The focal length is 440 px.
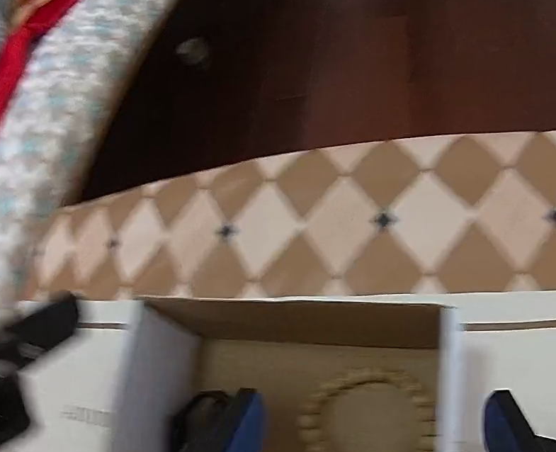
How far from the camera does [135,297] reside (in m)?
0.342

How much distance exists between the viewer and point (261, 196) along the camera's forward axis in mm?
343

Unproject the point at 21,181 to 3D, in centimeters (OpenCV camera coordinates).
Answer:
(-34.9, -7.1, 51.5)

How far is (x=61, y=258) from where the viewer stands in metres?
0.404

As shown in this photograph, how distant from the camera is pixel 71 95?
596 millimetres

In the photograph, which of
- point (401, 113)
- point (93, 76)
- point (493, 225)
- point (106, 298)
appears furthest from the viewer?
point (401, 113)

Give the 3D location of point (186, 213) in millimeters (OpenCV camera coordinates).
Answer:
(-77, -12, 364)

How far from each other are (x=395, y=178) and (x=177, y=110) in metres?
1.033

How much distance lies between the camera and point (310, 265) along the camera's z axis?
0.297 m

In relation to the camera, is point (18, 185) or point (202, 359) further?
point (18, 185)

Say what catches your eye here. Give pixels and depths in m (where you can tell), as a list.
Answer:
- white cardboard box (554,371): 0.206 m
- tan beaded bracelet (370,428)

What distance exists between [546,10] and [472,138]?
1070 mm

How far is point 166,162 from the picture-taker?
1.119m

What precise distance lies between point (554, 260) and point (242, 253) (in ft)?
0.716

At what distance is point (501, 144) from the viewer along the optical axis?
0.961ft

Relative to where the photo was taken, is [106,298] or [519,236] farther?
[106,298]

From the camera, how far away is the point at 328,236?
304 mm

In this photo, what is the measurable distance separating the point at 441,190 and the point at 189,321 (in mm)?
191
